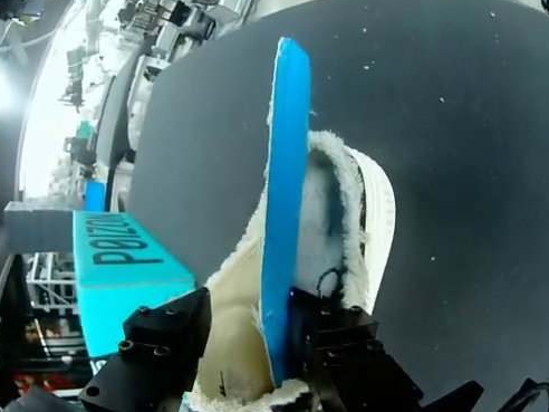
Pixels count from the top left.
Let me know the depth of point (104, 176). 107.2 cm
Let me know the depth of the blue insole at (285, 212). 8.8 cm
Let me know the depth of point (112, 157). 95.5 cm
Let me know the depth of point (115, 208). 109.0 cm
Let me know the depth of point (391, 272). 13.9 cm
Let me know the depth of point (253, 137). 23.3 cm
